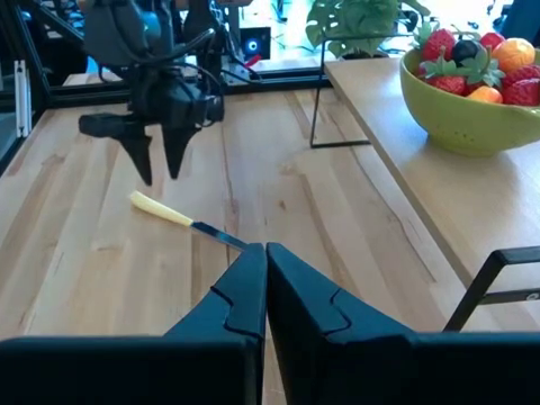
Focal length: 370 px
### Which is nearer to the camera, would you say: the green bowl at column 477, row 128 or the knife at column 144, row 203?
Pretty sure it's the green bowl.

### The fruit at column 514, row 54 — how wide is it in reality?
0.030m or so.

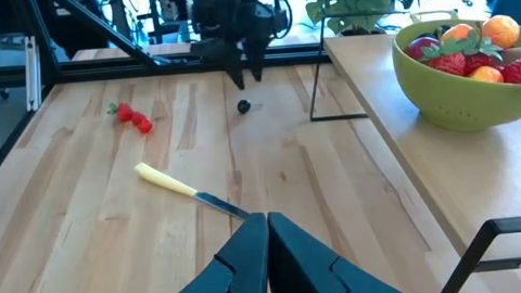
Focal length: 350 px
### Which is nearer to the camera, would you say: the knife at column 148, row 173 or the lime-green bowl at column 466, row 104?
Pretty sure it's the lime-green bowl.

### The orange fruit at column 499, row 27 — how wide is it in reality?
0.027m or so.

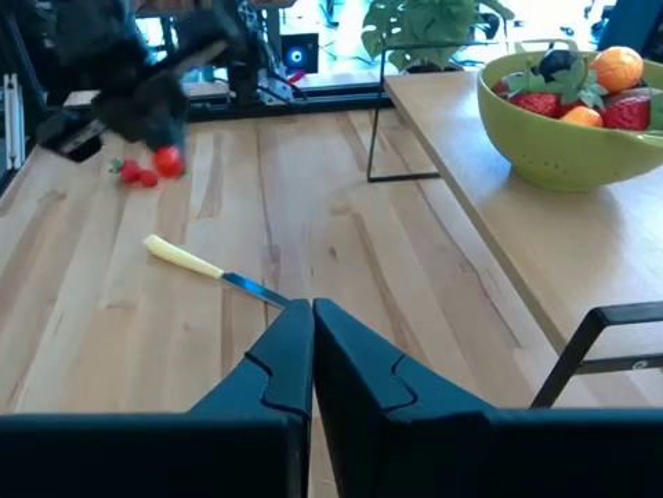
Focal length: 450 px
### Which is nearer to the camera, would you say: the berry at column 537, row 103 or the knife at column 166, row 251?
Pretty sure it's the berry.

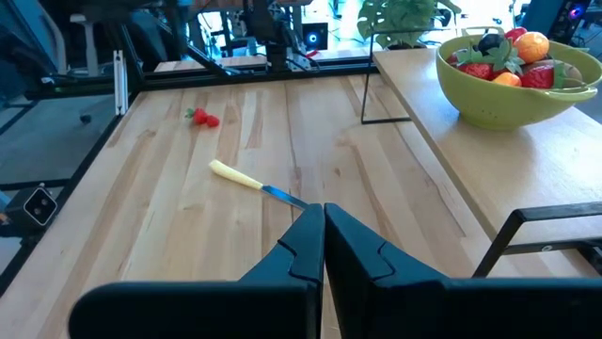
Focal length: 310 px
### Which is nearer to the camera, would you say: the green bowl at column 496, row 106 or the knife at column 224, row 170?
Pretty sure it's the green bowl.

